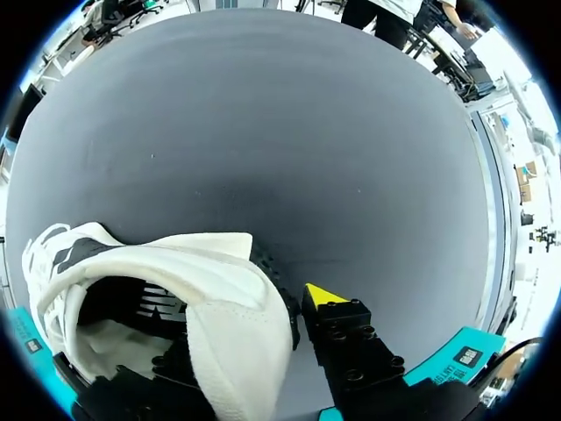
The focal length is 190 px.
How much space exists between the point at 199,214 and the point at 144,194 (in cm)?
5.8

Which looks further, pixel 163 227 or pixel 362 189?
pixel 362 189

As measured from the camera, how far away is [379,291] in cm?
15.5

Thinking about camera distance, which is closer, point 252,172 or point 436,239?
point 252,172

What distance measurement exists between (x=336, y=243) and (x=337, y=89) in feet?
0.574

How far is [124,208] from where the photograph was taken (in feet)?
0.413

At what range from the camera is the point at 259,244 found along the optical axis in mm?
142

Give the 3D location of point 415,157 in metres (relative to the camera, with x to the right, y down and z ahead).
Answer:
(0.178, -0.074, 0.183)

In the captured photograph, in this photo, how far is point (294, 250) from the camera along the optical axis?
146mm

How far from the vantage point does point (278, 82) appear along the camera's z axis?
0.162 m

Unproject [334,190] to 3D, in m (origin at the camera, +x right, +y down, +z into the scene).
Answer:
(0.049, -0.021, 0.157)

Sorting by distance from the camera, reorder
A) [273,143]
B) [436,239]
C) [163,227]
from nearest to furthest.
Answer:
[163,227] → [273,143] → [436,239]

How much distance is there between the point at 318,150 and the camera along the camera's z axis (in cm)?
15.9

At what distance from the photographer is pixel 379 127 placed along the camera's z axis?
0.580 feet

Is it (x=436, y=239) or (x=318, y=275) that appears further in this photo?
(x=436, y=239)

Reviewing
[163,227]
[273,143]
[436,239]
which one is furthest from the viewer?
[436,239]

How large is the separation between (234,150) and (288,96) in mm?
83

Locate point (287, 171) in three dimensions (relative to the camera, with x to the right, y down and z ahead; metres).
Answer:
(0.007, -0.036, 0.152)

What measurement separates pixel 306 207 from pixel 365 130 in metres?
0.114

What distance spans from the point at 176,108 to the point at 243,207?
0.126 m

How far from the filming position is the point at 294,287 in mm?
143

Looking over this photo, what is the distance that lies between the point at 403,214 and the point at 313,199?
0.356 ft

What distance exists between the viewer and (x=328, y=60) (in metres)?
0.180
